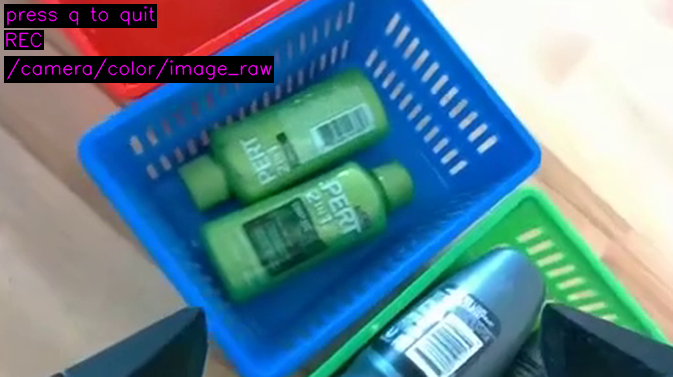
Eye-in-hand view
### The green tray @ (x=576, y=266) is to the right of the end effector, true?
Yes

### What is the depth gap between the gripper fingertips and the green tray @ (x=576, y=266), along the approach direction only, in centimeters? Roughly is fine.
11

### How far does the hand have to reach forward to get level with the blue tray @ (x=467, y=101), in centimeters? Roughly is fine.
14

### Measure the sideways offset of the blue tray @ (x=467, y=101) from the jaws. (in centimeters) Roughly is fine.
5 right

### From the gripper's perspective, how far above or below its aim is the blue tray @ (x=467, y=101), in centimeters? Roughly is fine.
4 up

